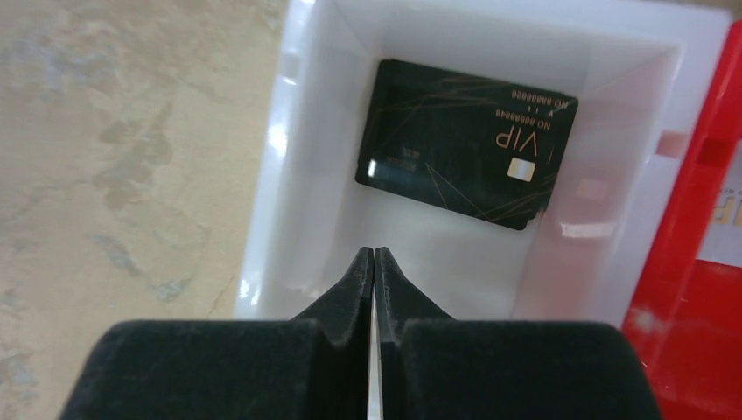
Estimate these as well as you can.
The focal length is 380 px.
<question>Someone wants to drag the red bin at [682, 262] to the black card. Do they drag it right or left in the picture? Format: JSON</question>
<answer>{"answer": "left"}</answer>
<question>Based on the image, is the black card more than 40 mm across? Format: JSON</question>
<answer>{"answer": true}</answer>
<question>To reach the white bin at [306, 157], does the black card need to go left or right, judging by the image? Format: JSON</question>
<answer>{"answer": "left"}</answer>
